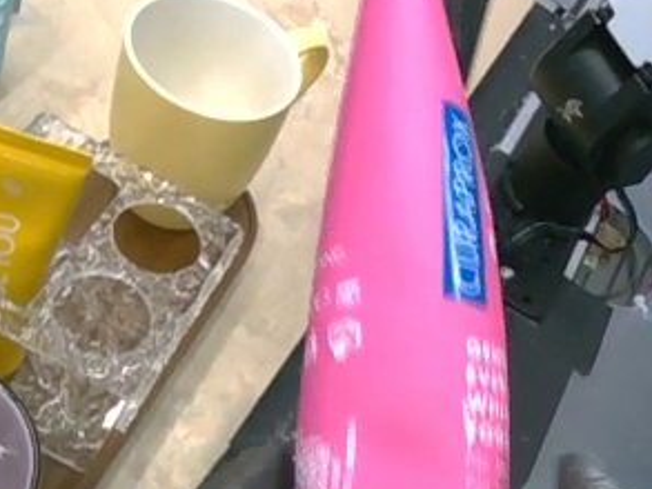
From where this photo was taken, how far away is the spot at pixel (263, 152)?
Answer: 47.8 cm
What is the distance between the pink toothpaste at (394, 283) and the spot at pixel (392, 434), measured point to point? Write "can't see it" for anything that's not in the picture.
Answer: 2.1 cm
Where in the image can you see the yellow mug? Write "can't see it" for anything that's not in the picture.
Answer: (192, 72)
Please identify which of the spot at pixel (423, 110) and the spot at pixel (601, 190) is nearest the camera.
Answer: The spot at pixel (423, 110)
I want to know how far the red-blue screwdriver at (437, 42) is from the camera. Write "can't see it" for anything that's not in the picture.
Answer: can't see it
